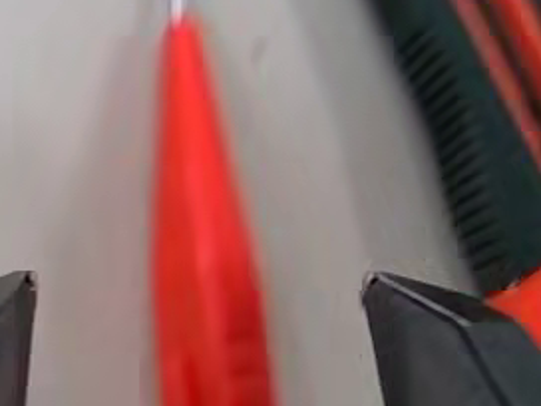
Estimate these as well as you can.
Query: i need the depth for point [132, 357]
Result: Around 0.112 metres.
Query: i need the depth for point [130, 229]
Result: Around 0.119 metres.
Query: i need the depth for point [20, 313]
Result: Around 0.096 metres.
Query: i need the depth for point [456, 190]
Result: Around 0.136 metres.
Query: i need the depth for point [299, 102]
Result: Around 0.137 metres.
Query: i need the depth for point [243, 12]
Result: Around 0.141 metres.
